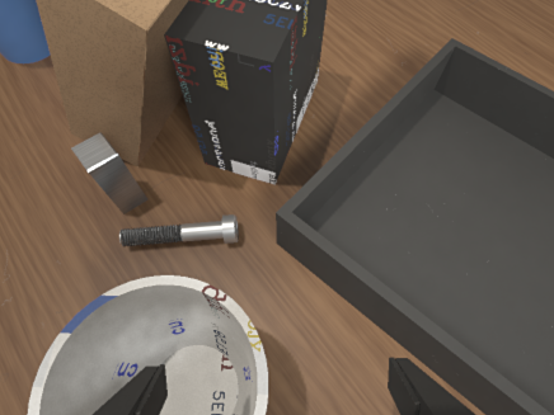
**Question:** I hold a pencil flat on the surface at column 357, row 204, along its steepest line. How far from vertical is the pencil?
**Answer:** 90°

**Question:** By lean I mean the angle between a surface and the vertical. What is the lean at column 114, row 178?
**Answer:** 0°

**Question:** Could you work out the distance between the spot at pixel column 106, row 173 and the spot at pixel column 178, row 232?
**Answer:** 0.054 m

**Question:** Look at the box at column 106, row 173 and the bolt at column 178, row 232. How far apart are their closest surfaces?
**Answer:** 0.017 m

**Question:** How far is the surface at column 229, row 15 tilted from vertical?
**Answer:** 90°

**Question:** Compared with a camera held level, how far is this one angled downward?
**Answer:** 61°

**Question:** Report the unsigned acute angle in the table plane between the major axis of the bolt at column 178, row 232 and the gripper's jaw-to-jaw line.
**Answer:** 4°

